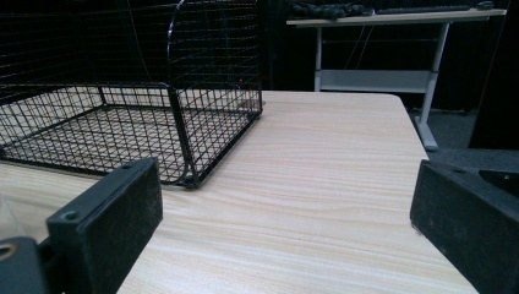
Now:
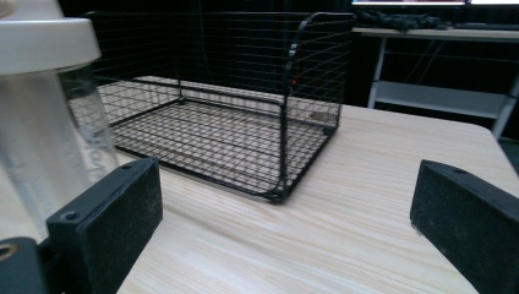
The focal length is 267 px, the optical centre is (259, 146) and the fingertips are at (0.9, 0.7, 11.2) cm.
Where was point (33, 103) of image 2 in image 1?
out of view
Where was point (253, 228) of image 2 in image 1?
[164, 216]
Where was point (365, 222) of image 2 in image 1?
[277, 192]
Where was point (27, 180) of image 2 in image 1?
out of view
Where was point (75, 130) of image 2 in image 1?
out of view
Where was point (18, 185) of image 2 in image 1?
out of view
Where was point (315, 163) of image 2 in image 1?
[235, 147]
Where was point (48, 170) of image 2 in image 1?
out of view
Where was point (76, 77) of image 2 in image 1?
out of view
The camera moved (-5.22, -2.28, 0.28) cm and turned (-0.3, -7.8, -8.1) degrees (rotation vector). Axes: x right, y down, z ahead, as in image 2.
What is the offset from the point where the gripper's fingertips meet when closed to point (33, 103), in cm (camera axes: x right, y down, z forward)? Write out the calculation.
In image 1: out of view, so can't triangulate
Depth by eye ~ 12.4 cm
Right of the camera = (x - centre x) * depth / focal length = (33 - 259) * 12.4 / 267 = -10.5 cm
Down from the camera = (y - centre y) * depth / focal length = (103 - 146) * 12.4 / 267 = -2.0 cm
From the fingertips = (right, down, depth) - fingertips = (-10.5, -2.0, 12.4) - (0.9, 0.7, 11.2) = (-11.4, -2.7, 1.2) cm
Would the fingertips close on that exact spot? no
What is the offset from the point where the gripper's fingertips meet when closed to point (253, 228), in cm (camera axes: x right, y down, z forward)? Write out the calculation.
In image 1: (164, 216)
Lens distortion: small
Without the rotation = (164, 216) rotated by (0.3, 7.8, 8.1) degrees = (195, 201)
Parallax in x = 195 - 253 = -58 px
Pixels from centre = 195 - 259 = -64 px
Depth = (focal length * move right - pixels from centre * move ahead) / parallax = (267 * (-5.22) - (-64) * 0.28) / (-58) = (-1393.74 - (-17.92)) / (-58) = -1375.82 / (-58) = 23.7 cm
Right of the camera = (x - centre x) * depth / focal length = (253 - 259) * 23.7 / 267 = -0.5 cm
Down from the camera = (y - centre y) * depth / focal length = (228 - 146) * 23.7 / 267 = 7.3 cm
From the fingertips = (right, down, depth) - fingertips = (-0.5, 7.3, 23.7) - (0.9, 0.7, 11.2) = (-1.4, 6.6, 12.5) cm
Would the fingertips close on that exact spot? no
